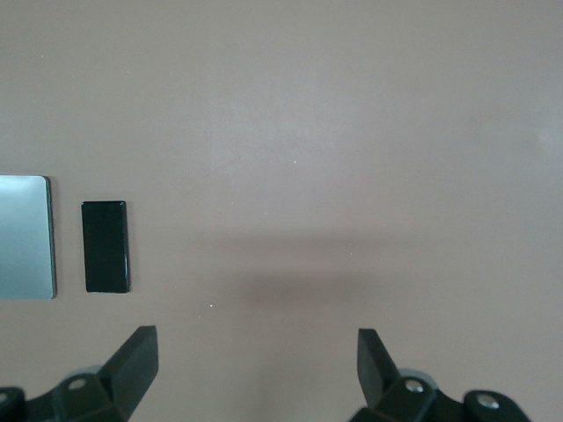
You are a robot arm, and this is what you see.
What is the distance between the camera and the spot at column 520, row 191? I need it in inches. The camera is 22 inches from the spot at column 520, row 191.
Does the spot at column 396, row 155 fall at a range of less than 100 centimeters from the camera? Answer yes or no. yes
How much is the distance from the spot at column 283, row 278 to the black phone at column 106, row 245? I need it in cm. I get 30 centimeters.
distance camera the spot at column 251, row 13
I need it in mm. The depth is 535 millimeters.
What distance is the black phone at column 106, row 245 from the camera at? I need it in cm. It's 57 centimeters away.
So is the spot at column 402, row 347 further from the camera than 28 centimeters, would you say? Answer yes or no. yes
